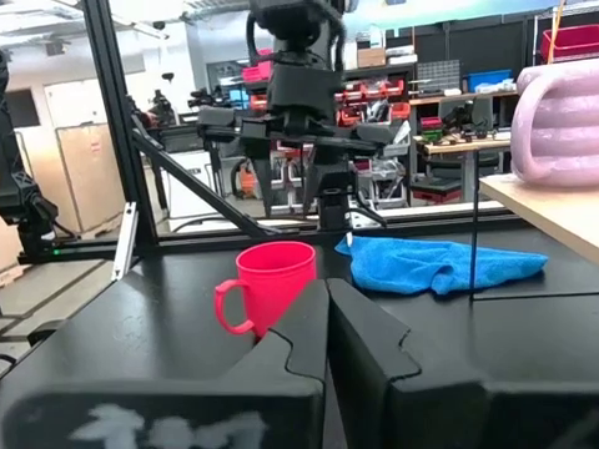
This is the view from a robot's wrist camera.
true distance pixel (x=462, y=45) to pixel (x=593, y=349) - 389 centimetres
pixel (x=382, y=272) distance to camera - 57 centimetres
measured distance pixel (x=382, y=272) to pixel (x=95, y=115) - 421 centimetres
pixel (x=95, y=115) z distance from camera - 398 centimetres
depth at pixel (x=157, y=29) - 421 centimetres
est. distance pixel (x=69, y=171) to pixel (x=157, y=29) - 187 centimetres
camera range to pixel (x=459, y=40) - 366 centimetres
